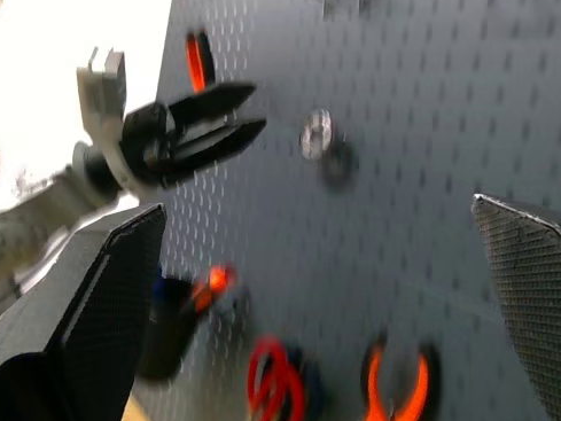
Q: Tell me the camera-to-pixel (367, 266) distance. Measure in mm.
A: 408
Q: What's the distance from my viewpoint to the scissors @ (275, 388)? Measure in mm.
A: 423
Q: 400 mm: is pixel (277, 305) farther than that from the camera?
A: Yes
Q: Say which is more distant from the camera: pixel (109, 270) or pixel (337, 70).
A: pixel (337, 70)
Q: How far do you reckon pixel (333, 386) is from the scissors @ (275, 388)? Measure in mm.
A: 57
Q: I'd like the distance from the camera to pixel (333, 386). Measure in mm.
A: 439
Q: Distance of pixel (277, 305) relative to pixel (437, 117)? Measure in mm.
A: 267
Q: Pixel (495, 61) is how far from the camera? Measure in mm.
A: 316
